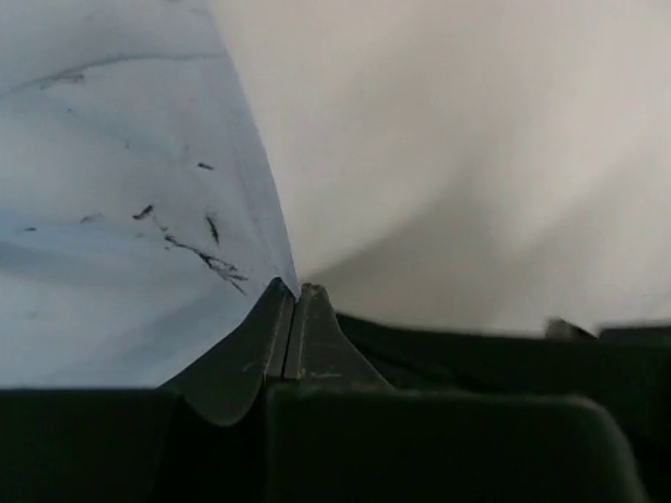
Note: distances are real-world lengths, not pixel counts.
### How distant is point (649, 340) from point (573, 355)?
0.6 inches.

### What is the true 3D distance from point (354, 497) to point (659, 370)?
4.2 inches.

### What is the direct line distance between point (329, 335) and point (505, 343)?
2.4 inches.

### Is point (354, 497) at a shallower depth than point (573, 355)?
Yes.

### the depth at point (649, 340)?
4.8 inches.

